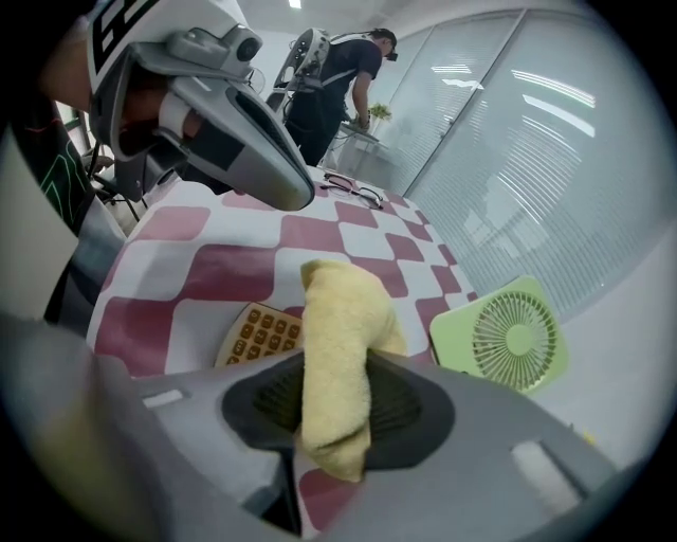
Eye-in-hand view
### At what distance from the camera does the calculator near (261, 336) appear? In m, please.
0.113m

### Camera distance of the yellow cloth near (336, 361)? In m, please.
0.081m

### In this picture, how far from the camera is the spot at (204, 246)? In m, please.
0.132m

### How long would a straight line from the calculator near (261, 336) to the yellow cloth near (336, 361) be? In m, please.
0.068m

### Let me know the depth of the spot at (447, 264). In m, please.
0.313m

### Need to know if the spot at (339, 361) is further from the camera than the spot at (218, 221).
no

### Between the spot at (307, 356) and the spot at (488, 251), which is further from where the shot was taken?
the spot at (488, 251)

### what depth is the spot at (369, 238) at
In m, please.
0.245m

